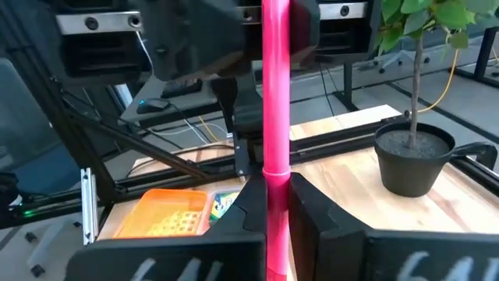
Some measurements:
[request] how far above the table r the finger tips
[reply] ~292 millimetres
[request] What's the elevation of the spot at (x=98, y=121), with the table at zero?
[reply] ~192 millimetres
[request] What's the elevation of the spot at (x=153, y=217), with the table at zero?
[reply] ~22 millimetres
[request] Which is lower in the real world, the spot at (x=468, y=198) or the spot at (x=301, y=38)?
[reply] The spot at (x=468, y=198)
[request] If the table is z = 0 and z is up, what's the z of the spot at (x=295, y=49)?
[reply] ~342 millimetres
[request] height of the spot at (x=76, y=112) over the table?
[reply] ~221 millimetres
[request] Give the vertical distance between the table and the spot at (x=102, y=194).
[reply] ~32 millimetres
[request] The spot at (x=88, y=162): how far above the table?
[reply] ~112 millimetres
